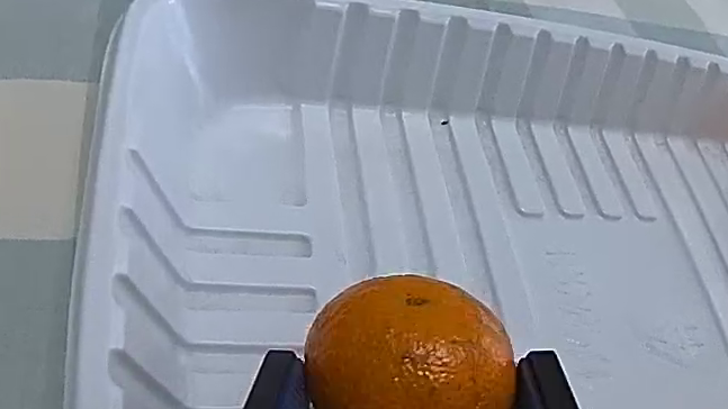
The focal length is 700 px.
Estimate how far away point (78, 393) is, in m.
0.096
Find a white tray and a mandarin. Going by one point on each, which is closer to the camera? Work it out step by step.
White tray: pixel (162, 105), depth ≈ 15.7 cm
Mandarin: pixel (410, 366), depth ≈ 10.7 cm
Compare the depths: 10.7 < 15.7
Answer: mandarin
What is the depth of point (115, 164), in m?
0.126
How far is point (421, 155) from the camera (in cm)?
19.2
